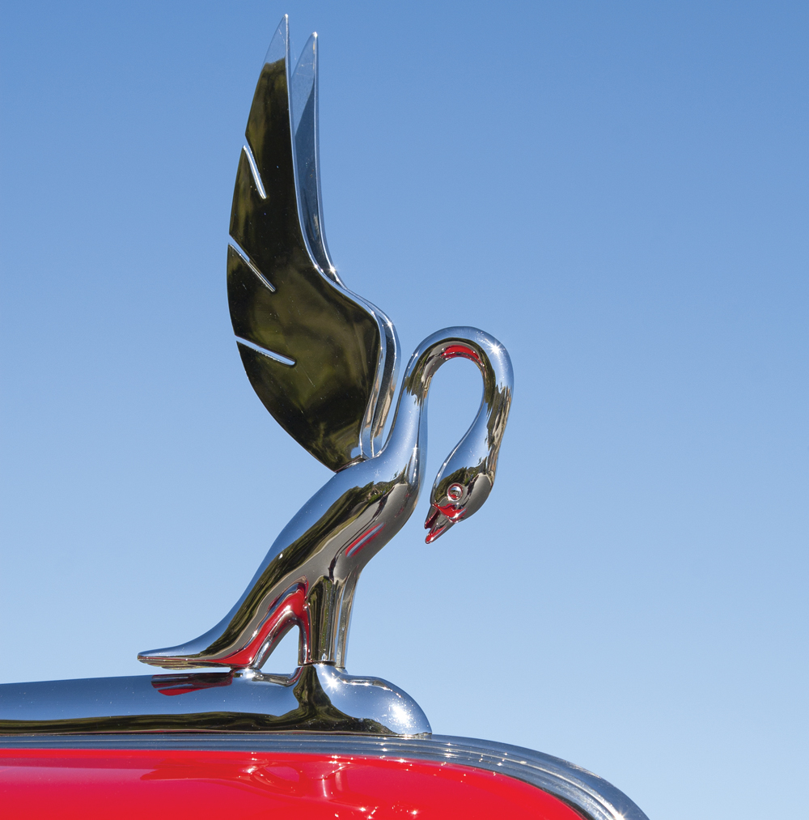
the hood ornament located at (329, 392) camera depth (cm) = 49.0
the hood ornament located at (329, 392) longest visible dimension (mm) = 195
